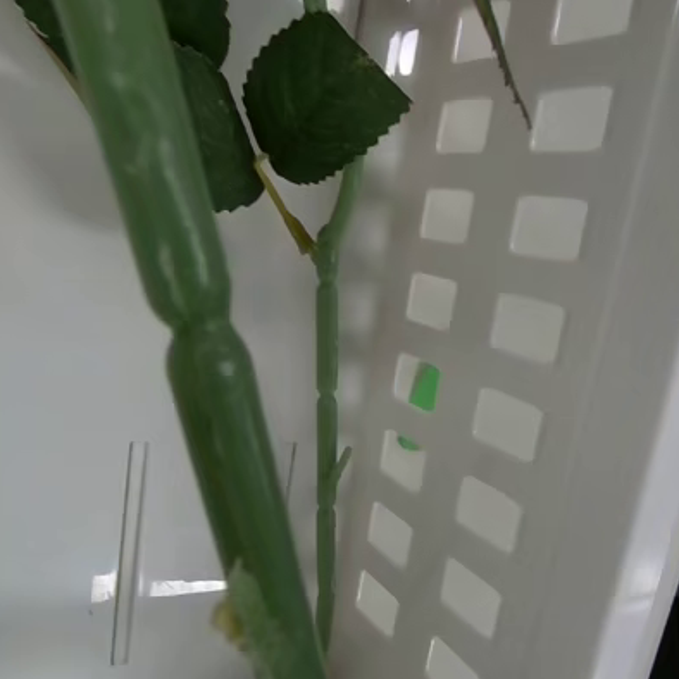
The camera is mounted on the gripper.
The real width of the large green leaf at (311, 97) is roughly 2.9 centimeters.
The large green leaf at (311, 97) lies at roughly 14.2 centimeters from the camera.
